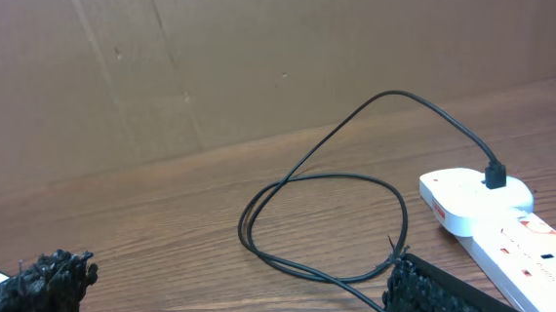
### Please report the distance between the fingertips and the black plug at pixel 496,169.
I'd put it at 27.1 centimeters.

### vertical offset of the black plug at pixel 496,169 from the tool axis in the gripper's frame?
Move 5.0 centimeters down.

